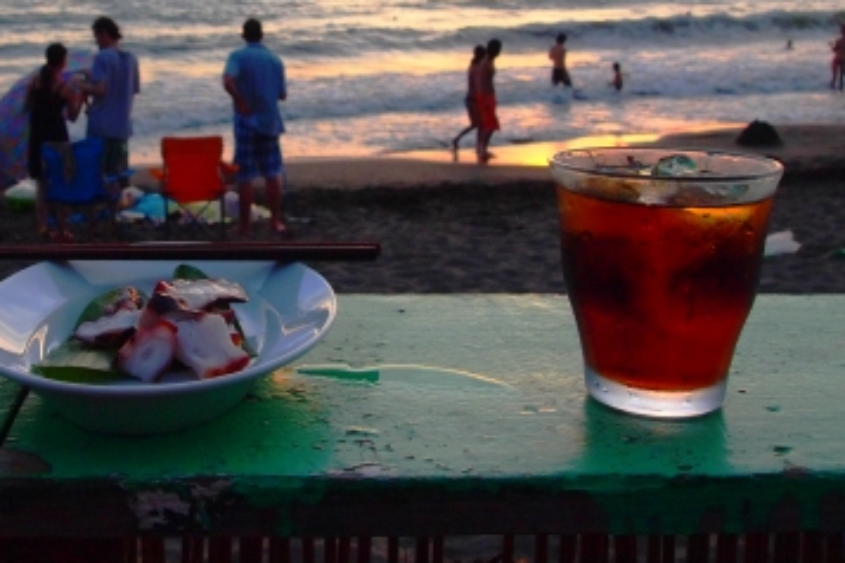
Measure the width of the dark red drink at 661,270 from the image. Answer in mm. 106mm
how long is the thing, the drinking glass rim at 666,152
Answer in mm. 96mm
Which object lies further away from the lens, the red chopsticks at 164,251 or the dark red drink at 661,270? the red chopsticks
